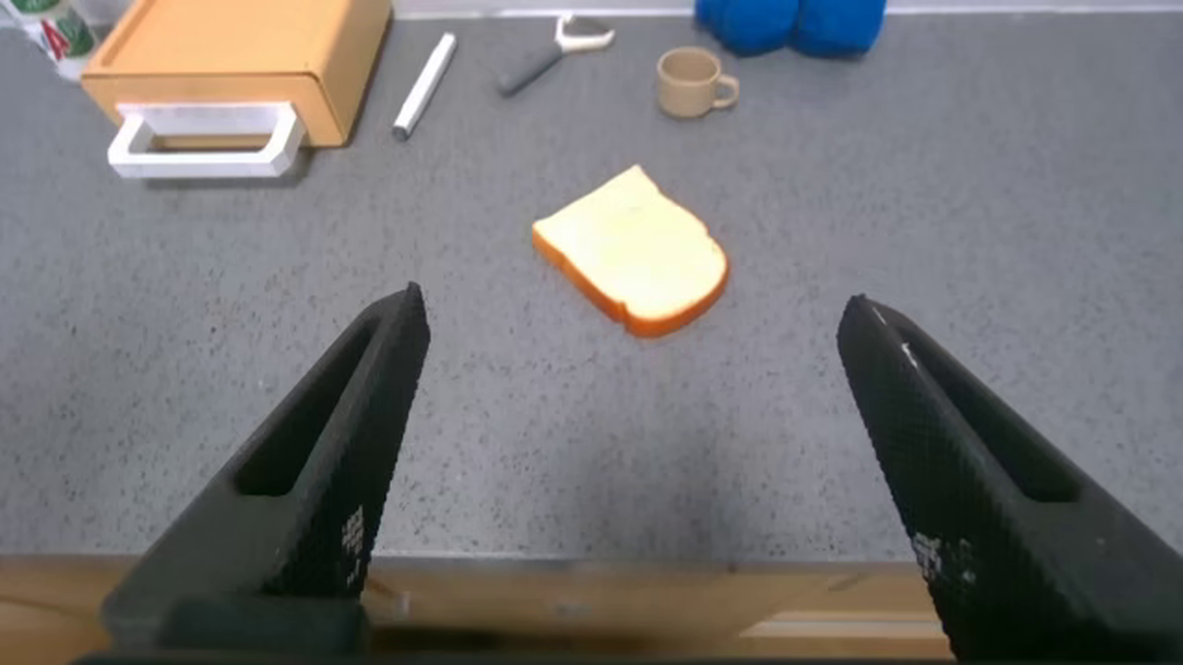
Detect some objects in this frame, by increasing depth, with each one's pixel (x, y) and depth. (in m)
- bread slice: [644, 259]; 0.437 m
- wooden box: [315, 56]; 0.483 m
- beige mug: [688, 76]; 0.548 m
- white marker: [420, 95]; 0.556 m
- vegetable peeler: [572, 34]; 0.610 m

